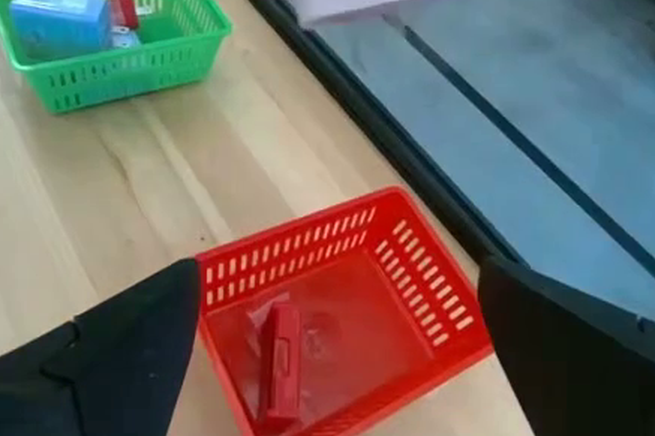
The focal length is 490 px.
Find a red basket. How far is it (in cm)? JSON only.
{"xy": [354, 261], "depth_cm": 33.7}
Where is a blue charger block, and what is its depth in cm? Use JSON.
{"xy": [60, 18], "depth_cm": 31.3}
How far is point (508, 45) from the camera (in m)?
2.087
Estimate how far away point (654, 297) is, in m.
1.468
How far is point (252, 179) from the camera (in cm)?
36.2
